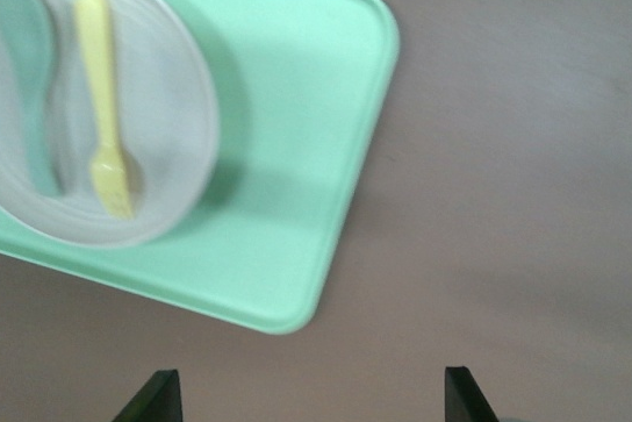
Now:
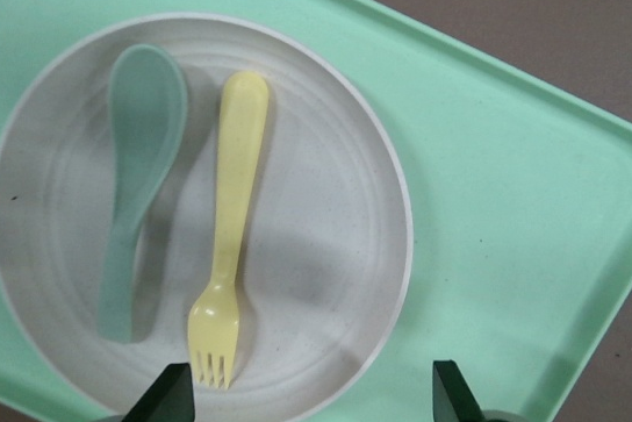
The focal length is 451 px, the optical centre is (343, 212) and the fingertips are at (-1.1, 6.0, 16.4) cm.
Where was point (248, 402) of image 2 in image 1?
[148, 226]
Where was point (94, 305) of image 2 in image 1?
[29, 174]
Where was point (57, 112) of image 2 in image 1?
out of view
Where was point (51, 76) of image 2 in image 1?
out of view
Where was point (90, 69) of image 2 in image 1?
out of view
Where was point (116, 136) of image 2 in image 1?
[9, 50]
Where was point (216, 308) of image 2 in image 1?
[109, 164]
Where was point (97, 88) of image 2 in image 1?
out of view
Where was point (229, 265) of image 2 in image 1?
[110, 132]
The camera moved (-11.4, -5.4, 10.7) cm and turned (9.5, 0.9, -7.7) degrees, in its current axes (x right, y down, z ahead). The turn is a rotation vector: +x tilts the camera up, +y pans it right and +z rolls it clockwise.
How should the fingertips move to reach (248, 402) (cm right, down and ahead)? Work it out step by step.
Same point in image 1: (148, 226)
Lens distortion: small
Corrected for the turn = (148, 226) rotated by (-9.5, -0.9, 7.7) degrees = (131, 274)
Parallax in y = 274 − 402 = -128 px
Pixels from centre = 274 − 212 = 62 px
Depth = (focal length × move down − pixels from centre × move ahead) ÷ parallax = (451 × (-5.4) − 62 × 10.7) ÷ (-128) = (-2435.4 − 663.4) ÷ (-128) = -3098.8 ÷ (-128) = 24.2 cm
Right of the camera = (x − centre x) × depth ÷ focal length = (248 − 343) × 24.2 ÷ 451 = -5.1 cm
Down from the camera = (y − centre y) × depth ÷ focal length = (402 − 212) × 24.2 ÷ 451 = 10.2 cm
From the fingertips = (right, down, depth) − fingertips = (-5.1, 10.2, 24.2) − (-1.1, 6.0, 16.4) = (-4.0, 4.2, 7.8) cm
Between the fingers? no
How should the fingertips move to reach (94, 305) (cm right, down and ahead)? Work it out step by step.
Same point in image 1: (29, 174)
Lens distortion: small
Corrected for the turn = (29, 174) rotated by (-9.5, -0.9, 7.7) degrees = (24, 206)
Parallax in y = 206 − 305 = -99 px
Pixels from centre = 206 − 212 = -6 px
Depth = (focal length × move down − pixels from centre × move ahead) ÷ parallax = (451 × (-5.4) − (-6) × 10.7) ÷ (-99) = (-2435.4 − (-64.2)) ÷ (-99) = -2371.2 ÷ (-99) = 24.0 cm
Right of the camera ≈ -13.4 cm
Down from the camera ≈ 5.0 cm
From the fingertips = (right, down, depth) − fingertips = (-13.4, 5.0, 24.0) − (-1.1, 6.0, 16.4) = (-12.3, -1.0, 7.6) cm
Between the fingers? no
